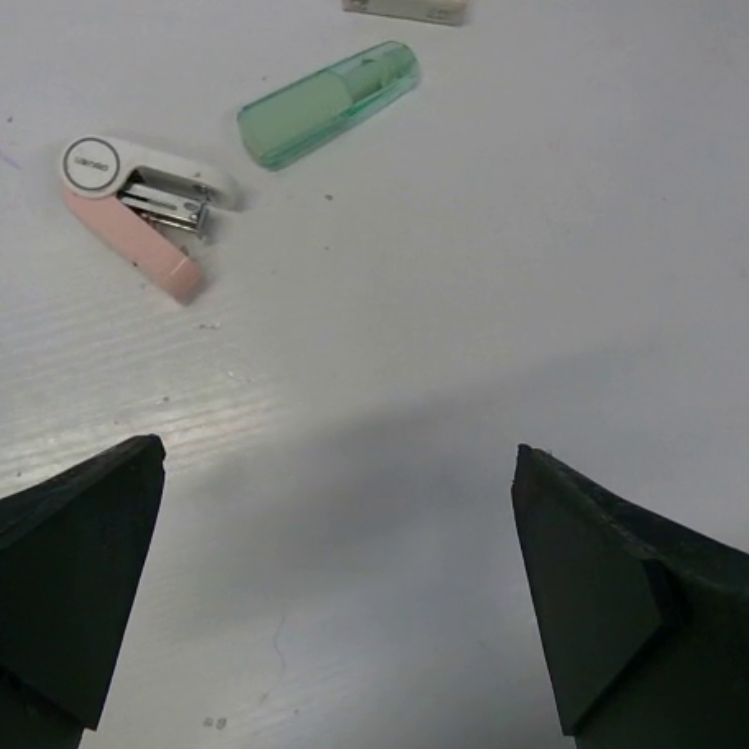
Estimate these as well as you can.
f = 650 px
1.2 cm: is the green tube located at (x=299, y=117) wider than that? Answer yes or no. yes
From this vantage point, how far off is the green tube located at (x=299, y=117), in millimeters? I'd say 269 mm.
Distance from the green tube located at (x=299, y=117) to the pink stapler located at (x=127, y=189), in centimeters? Roughly 7.7 cm in a straight line.
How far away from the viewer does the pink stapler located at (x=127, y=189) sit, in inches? Somewhere near 9.9 in.
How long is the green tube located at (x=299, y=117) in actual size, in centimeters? It measures roughly 8.5 cm.
